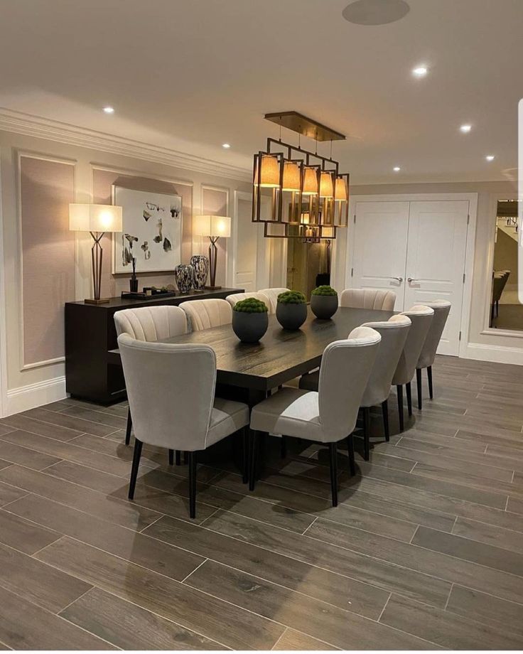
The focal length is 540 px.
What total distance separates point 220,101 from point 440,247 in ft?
14.7

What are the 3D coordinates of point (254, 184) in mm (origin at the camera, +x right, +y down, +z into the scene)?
(-49, -1031, 3900)

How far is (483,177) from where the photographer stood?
6.74m

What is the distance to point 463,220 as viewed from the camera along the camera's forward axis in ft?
22.9

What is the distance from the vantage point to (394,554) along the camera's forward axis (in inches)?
98.7

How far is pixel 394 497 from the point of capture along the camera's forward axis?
10.0 ft

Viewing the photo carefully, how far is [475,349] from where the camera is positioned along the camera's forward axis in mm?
7051

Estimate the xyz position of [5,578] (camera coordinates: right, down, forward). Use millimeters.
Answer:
(-1066, 1045, 2242)

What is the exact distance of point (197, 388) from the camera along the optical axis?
260cm

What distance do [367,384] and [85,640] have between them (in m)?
2.15

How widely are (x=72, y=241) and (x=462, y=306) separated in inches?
195

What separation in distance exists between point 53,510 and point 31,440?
112cm

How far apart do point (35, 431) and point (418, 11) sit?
3.57 meters

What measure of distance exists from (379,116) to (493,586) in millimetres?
3062

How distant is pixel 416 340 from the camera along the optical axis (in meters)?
4.13

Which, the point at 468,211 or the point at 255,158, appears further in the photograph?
the point at 468,211

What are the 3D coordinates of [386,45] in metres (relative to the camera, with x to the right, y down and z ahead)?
(0.58, -1.30, 2.50)

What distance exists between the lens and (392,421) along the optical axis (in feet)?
14.4

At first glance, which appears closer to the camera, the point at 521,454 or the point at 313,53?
the point at 313,53

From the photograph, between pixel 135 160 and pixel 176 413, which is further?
pixel 135 160

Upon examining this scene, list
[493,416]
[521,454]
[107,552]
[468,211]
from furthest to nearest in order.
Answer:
[468,211]
[493,416]
[521,454]
[107,552]

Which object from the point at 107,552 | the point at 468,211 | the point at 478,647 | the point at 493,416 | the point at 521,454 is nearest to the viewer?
the point at 478,647

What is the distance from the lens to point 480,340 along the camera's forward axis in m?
7.04
